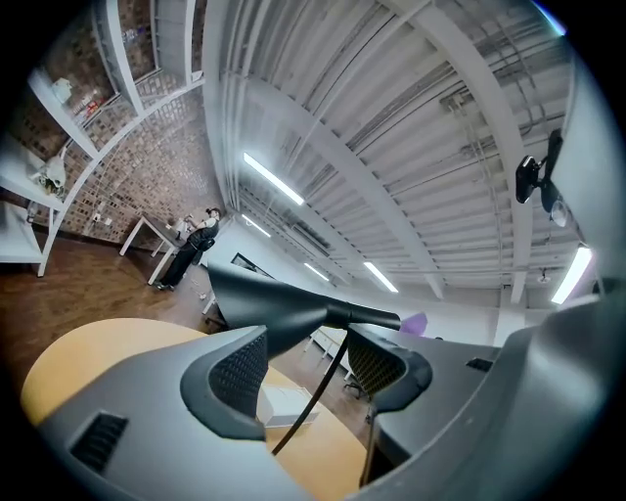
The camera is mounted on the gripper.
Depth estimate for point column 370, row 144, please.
Around 149.0 cm.

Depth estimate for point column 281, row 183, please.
Around 203.1 cm.

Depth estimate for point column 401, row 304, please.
Around 335.0 cm.

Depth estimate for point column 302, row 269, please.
Around 537.7 cm.

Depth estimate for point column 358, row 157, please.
Around 172.0 cm.

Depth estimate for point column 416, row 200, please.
Around 172.4 cm.

